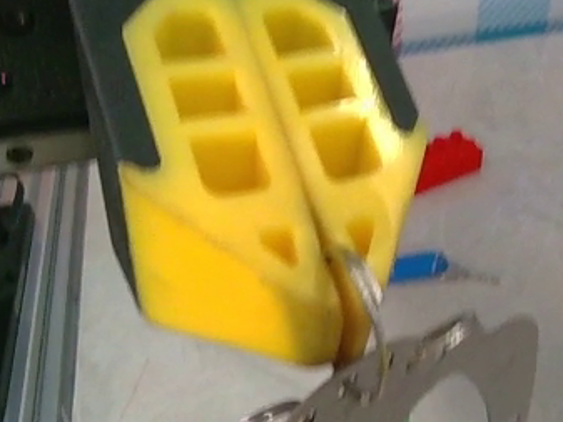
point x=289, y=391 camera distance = 34.9 cm
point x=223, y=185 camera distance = 10.5 cm
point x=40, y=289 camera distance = 44.0 cm
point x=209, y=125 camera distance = 10.1 cm
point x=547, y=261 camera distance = 40.9 cm
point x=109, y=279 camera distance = 44.1 cm
